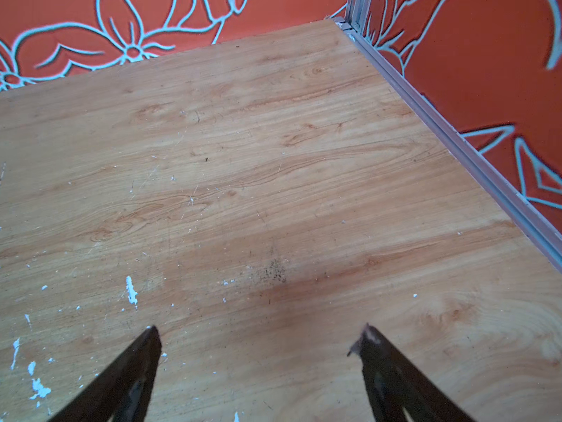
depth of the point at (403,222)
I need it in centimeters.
About 25.1cm

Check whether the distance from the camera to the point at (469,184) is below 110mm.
No

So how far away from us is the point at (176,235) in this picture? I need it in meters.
About 0.243m

